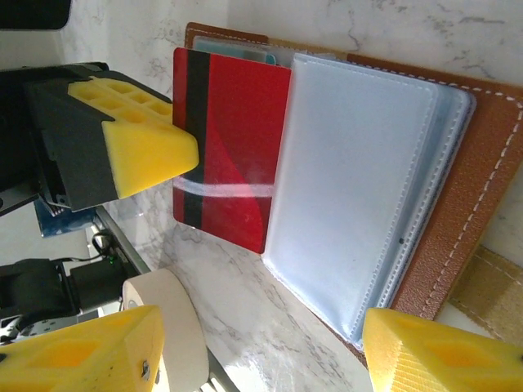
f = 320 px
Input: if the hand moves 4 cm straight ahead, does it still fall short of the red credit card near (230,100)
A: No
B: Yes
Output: B
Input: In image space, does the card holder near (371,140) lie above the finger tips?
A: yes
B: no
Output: A
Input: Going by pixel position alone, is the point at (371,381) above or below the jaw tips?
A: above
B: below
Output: B
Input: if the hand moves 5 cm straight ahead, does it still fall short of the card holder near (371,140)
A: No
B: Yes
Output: A
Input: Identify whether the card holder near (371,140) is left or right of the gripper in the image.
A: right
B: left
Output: A
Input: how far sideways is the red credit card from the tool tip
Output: 1.4 cm left
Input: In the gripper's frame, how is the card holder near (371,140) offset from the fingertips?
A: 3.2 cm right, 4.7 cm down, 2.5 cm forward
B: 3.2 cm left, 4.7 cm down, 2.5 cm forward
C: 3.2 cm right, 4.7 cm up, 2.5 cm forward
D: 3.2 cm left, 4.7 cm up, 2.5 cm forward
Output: C
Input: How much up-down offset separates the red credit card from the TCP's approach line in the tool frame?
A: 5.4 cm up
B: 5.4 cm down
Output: A
